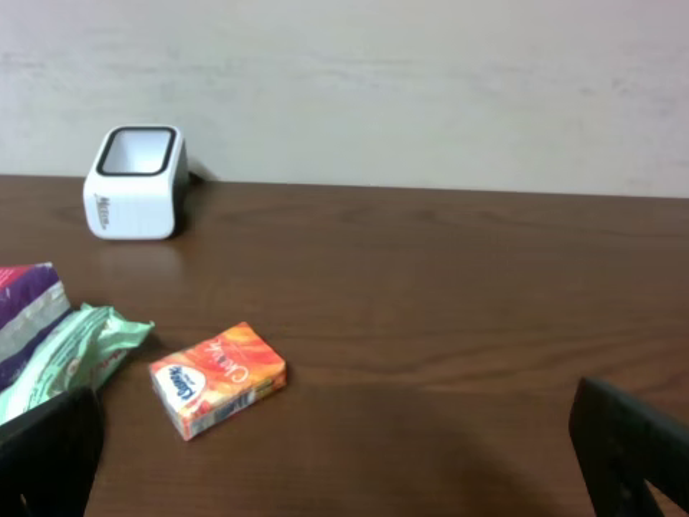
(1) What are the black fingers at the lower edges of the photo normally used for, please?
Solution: Gripping and picking up objects
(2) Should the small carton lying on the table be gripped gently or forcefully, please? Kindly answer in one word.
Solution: Gently
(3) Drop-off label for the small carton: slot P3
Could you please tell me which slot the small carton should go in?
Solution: The small carton should go in slot P3.
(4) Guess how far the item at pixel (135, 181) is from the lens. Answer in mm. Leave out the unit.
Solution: 458
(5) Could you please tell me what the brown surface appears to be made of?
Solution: The brown surface appears to be made of wood or a wood-grain laminate.
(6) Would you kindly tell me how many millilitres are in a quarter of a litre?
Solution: 250 millilitres
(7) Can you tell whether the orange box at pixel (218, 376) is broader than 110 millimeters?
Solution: No
